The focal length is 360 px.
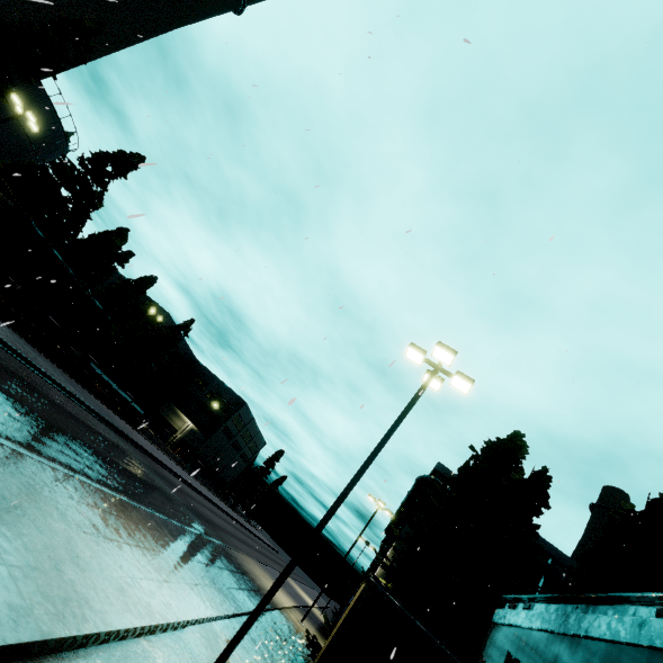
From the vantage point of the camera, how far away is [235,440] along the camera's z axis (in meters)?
78.9

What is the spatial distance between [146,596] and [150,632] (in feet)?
2.90

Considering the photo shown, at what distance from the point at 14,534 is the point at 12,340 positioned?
19404mm

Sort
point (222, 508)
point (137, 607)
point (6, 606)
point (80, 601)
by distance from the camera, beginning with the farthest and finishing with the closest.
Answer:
point (222, 508) > point (137, 607) > point (80, 601) > point (6, 606)

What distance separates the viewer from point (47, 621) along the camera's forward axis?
16.3 ft

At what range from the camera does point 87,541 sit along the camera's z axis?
788cm

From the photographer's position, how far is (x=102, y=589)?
6851mm

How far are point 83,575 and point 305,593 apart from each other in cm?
5508

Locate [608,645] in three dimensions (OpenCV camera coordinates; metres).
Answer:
(1.17, 1.33, 1.55)

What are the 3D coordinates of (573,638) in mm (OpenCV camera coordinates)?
(1181, 1497, 1781)

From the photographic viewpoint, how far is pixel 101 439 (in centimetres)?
2041

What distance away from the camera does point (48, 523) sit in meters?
7.13

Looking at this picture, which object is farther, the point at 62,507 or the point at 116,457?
the point at 116,457

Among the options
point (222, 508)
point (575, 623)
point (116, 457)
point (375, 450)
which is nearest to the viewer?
point (575, 623)

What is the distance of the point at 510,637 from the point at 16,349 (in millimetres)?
24006

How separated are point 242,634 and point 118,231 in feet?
195

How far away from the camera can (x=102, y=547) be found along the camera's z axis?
27.3ft

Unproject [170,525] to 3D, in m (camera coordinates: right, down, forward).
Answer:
(-6.96, 8.41, 15.88)

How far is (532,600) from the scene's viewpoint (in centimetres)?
242

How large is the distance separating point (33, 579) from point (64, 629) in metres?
0.90

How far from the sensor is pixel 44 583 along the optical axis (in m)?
5.56

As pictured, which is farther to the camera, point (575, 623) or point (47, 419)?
point (47, 419)
